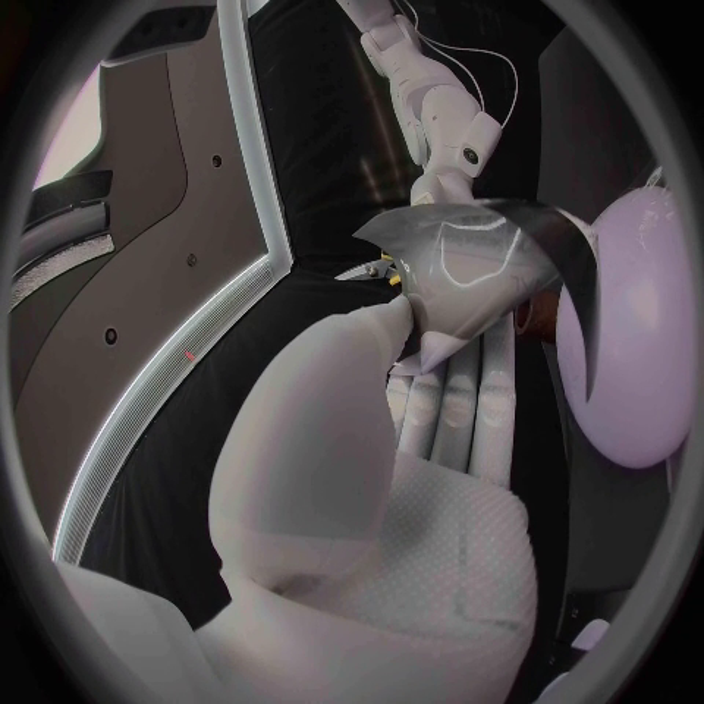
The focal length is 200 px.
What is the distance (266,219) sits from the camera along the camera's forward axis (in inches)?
54.48

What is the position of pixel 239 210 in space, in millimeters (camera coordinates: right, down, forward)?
(-836, -831, 1175)

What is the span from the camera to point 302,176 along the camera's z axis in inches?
48.93

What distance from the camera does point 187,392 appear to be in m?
0.95

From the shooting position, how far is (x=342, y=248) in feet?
4.89

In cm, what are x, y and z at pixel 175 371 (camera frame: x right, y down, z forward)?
(-115.3, 10.0, 97.3)

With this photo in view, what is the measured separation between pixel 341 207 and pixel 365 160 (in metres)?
0.34

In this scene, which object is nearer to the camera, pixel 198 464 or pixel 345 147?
pixel 198 464

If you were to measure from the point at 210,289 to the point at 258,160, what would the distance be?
86.0 cm

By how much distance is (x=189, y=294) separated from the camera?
3.336 ft

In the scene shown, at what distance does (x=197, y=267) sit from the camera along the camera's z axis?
1023 mm

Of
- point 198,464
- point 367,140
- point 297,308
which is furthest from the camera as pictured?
point 297,308

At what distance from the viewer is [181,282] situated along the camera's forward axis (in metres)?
0.94

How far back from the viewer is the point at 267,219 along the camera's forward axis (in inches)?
54.86

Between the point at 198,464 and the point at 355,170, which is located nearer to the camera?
the point at 198,464

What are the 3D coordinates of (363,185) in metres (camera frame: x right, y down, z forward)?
(0.057, -0.872, 1.126)

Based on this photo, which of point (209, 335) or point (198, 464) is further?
point (209, 335)

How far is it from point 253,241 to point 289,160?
0.58m

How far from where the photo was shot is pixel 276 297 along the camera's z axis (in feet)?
4.87

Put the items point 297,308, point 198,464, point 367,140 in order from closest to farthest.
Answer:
point 198,464 < point 367,140 < point 297,308

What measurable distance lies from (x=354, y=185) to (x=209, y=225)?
1.00 m

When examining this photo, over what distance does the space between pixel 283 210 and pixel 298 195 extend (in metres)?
0.20

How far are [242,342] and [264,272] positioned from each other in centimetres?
59.6
